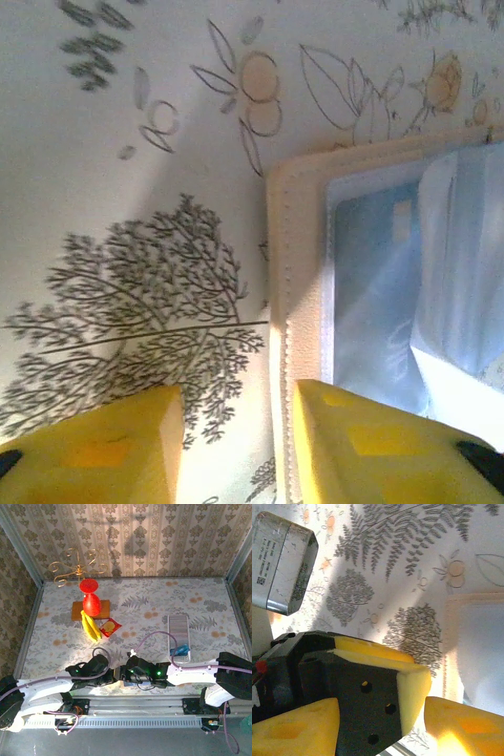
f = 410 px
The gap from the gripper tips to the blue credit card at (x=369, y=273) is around 4.9 centimetres.
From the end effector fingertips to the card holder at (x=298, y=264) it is 3.5 centimetres.
